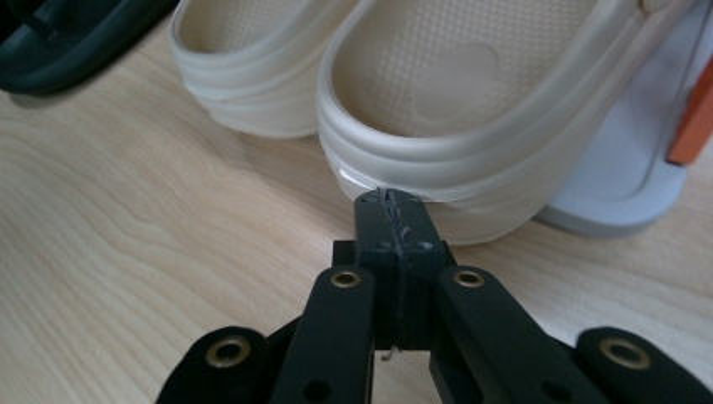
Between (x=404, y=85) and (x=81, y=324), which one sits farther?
(x=81, y=324)

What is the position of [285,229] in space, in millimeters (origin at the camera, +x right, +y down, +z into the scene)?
(-33, 13, 170)

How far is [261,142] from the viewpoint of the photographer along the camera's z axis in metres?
0.200

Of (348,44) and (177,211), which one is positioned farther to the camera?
(177,211)

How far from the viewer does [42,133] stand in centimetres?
26.4

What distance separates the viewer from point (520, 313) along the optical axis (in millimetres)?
62

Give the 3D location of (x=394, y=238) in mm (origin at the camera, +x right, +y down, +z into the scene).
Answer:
(9, 8, 84)

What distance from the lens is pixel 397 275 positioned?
0.079 meters

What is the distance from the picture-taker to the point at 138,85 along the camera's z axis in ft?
0.848

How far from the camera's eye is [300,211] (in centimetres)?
17.2

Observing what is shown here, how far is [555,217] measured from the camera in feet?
0.434

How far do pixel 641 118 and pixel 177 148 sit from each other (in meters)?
0.227

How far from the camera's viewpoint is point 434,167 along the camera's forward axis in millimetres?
91

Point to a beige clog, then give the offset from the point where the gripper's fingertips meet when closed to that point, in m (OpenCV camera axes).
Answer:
[471,101], offset (0.028, -0.038, 0.004)

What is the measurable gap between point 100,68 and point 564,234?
0.329 m

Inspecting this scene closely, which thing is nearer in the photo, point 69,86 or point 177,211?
point 177,211

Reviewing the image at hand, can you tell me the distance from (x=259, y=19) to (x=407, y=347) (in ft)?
0.520

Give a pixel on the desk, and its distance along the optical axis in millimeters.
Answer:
[126,253], 190 millimeters

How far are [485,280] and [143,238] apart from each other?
18.2 centimetres
